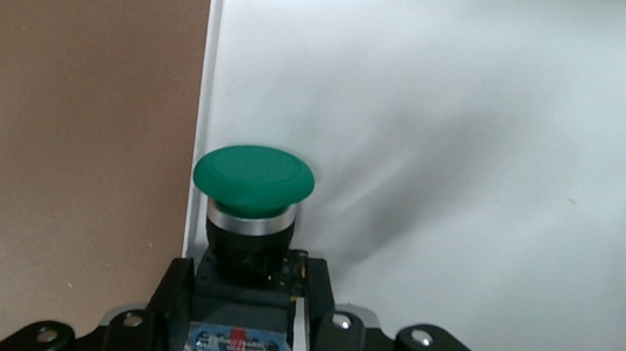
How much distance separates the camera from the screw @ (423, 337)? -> 4.2 in
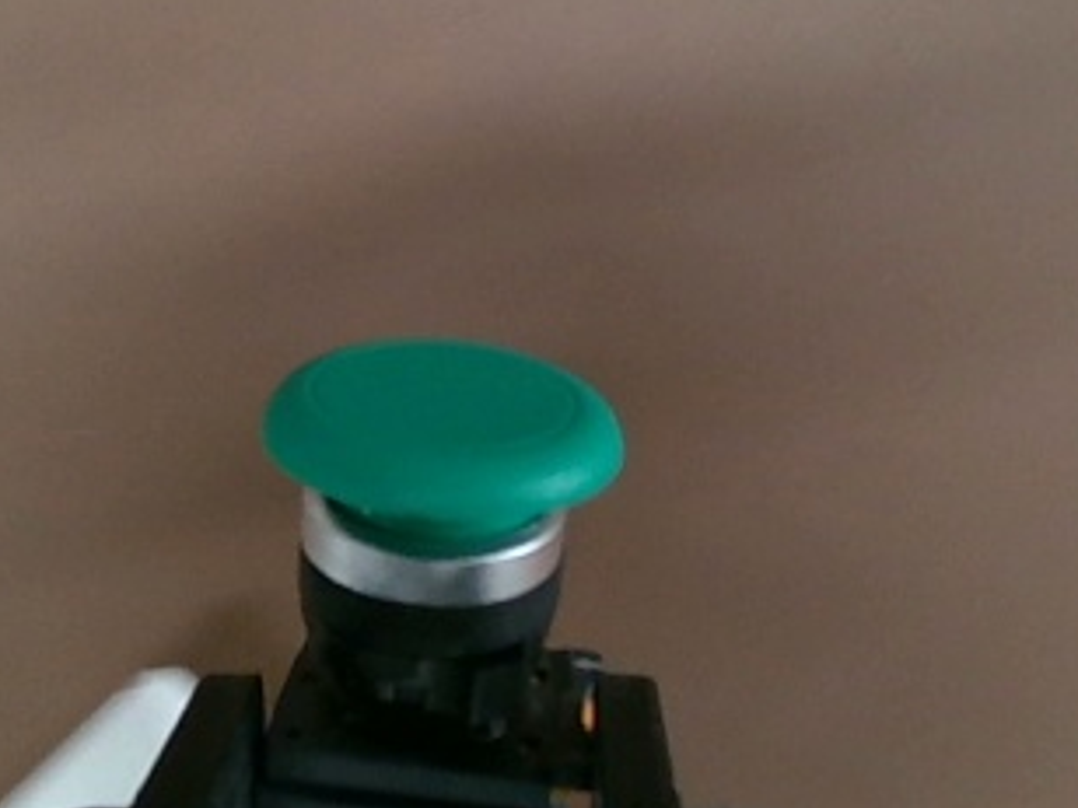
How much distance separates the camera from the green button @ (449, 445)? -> 5.6 in
